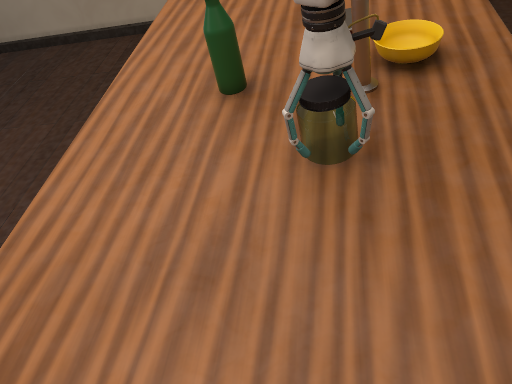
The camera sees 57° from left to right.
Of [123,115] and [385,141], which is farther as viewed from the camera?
[123,115]

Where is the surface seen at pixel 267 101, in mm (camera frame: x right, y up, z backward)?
(24, 188, -983)

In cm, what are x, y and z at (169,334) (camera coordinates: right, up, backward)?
(-11.0, -18.1, -59.9)

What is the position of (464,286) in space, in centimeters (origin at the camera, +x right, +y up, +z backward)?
(25.2, -11.4, -57.2)

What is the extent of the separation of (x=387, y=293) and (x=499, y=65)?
59.2 centimetres

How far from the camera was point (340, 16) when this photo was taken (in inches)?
24.85

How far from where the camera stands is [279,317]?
58.8 cm

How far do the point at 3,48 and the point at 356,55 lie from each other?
13.239 ft

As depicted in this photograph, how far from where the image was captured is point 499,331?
52.2 cm

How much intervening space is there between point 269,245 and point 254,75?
0.527m

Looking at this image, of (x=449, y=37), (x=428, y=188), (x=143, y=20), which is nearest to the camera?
(x=428, y=188)

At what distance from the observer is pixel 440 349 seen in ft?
1.703

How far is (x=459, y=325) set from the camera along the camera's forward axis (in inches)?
21.10

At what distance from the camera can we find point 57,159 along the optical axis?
260.1cm

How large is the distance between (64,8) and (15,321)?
3.769 meters

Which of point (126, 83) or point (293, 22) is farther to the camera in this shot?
point (293, 22)

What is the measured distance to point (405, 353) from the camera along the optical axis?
0.523m

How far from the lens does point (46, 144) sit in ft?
9.014

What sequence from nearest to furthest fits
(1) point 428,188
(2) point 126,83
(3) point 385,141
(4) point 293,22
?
(1) point 428,188 → (3) point 385,141 → (2) point 126,83 → (4) point 293,22

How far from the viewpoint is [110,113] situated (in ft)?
3.513

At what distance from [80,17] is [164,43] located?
2.970 metres

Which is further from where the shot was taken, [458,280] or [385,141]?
[385,141]

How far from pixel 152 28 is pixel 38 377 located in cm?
111.0
